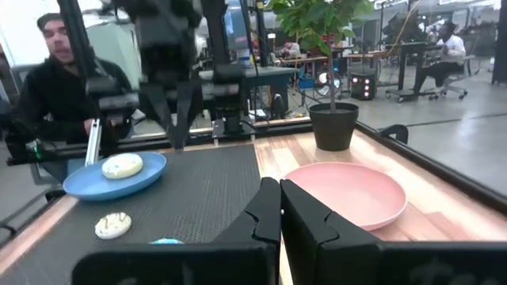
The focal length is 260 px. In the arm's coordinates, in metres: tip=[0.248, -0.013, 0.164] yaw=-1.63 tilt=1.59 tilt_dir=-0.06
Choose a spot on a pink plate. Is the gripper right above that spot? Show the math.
Pink plate: at (356, 190)
Spot straight below the gripper: below the picture
Error right in the picture ≈ 0.155 m
Error up in the picture ≈ 0.290 m
Picture right, in the arm's axes = (cos(yaw), sin(yaw)) = (cos(-1.63), sin(-1.63)) = (-0.059, -0.998)
Picture up, in the arm's axes = (-sin(yaw), cos(yaw)) = (0.998, -0.059)
Move = error right × picture right + error up × picture up = 0.155 × (-0.059, -0.998) + 0.290 × (0.998, -0.059) = (0.280, -0.172) m
New position = tip + move = (0.248, -0.013) + (0.280, -0.172) = (0.528, -0.185) m
Distance to move = √(0.280² + (-0.172)²) = 0.329 m
Lined up (within 0.02 m)? 0.329 ≥ 0.02, so no
